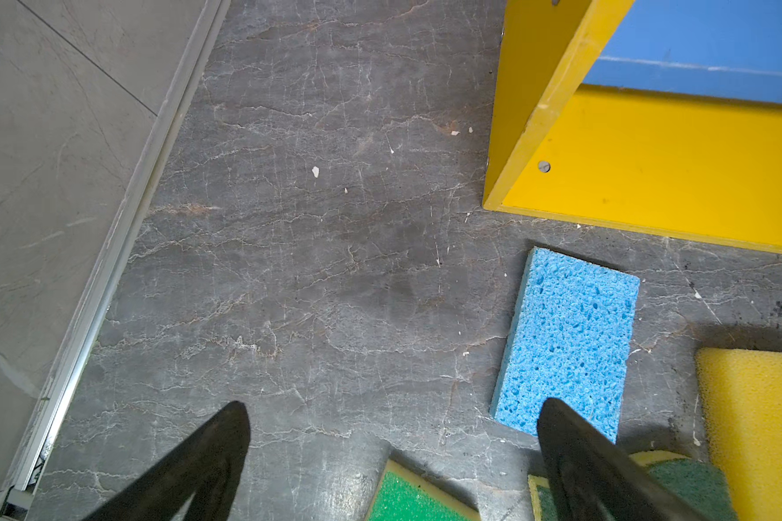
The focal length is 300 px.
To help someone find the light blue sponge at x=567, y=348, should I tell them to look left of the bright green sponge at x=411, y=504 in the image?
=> no
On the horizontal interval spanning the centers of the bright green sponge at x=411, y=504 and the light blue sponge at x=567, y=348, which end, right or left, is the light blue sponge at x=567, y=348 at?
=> right
